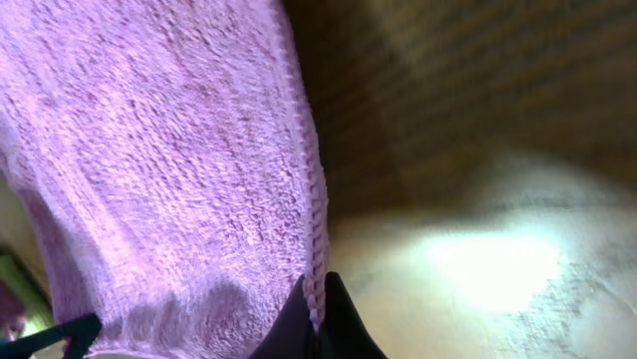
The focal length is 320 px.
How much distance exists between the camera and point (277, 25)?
88mm

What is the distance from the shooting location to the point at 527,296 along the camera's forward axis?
0.089 meters

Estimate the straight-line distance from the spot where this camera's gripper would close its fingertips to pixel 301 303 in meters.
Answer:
0.019

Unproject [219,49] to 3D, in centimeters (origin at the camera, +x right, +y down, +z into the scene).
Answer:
(-3.0, -4.0, 10.0)

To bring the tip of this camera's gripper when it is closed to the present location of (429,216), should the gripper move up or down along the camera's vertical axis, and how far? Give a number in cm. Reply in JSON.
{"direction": "up", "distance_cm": 2.4}

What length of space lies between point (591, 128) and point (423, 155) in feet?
0.115

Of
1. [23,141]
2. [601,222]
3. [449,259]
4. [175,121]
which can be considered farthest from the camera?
[23,141]

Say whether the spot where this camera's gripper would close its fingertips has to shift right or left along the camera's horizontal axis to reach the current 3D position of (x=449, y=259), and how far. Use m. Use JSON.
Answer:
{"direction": "right", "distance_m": 0.040}

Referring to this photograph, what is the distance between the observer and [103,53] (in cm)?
12.7

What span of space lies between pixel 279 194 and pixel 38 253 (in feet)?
1.117

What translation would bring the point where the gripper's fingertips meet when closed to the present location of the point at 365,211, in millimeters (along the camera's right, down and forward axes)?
(16, -24, 9)

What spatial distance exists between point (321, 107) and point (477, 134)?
42 mm

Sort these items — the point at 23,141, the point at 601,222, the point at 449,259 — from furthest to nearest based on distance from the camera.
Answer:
the point at 23,141, the point at 449,259, the point at 601,222

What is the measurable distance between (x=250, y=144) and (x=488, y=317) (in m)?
0.094

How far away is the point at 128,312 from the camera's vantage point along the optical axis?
0.743 feet

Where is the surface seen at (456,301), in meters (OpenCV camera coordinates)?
(0.044, 0.039, 0.101)

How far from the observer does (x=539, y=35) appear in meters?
0.064

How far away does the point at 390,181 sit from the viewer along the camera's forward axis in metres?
0.095

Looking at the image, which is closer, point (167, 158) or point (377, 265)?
point (377, 265)

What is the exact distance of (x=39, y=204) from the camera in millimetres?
232

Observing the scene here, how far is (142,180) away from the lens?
5.97 inches

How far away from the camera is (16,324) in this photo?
1.270 ft

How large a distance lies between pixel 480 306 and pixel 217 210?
0.102 meters

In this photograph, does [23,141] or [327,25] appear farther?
[23,141]

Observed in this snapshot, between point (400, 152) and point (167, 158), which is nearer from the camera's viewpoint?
point (400, 152)

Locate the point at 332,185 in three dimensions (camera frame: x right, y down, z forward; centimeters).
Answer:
(0.6, 0.3, 10.5)
